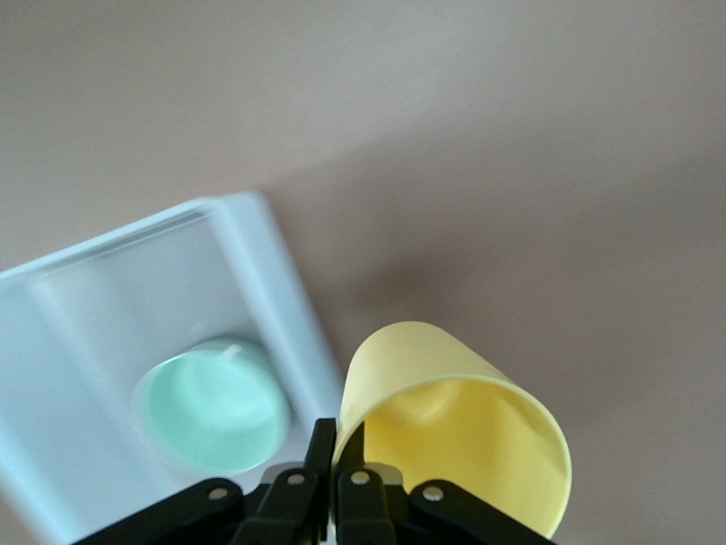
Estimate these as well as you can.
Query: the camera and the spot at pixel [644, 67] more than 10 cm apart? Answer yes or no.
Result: yes
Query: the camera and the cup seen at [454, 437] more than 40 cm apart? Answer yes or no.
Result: no
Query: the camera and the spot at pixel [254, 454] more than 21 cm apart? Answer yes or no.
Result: yes
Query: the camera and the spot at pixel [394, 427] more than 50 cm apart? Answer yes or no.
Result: no
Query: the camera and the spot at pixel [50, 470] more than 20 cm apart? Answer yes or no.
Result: yes
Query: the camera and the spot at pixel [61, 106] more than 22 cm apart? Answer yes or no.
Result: yes
